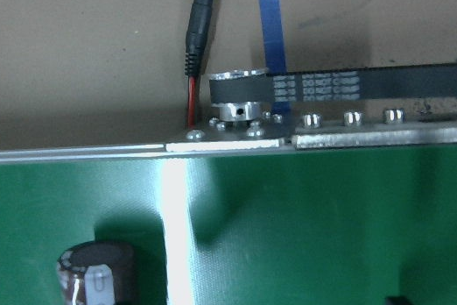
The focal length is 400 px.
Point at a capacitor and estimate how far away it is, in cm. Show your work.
Location: (95, 269)
Edge pixels: (65, 301), (135, 290)
Size in the image = √((135 - 65)² + (301 - 290)²) = 71 px
Physical size ≈ 2.7 cm
Depth = focal length × physical size / size in the image = 400 × 2.7 / 71 = 15.2 cm
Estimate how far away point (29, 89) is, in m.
0.247
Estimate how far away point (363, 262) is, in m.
0.151
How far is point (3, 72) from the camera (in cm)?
24.8
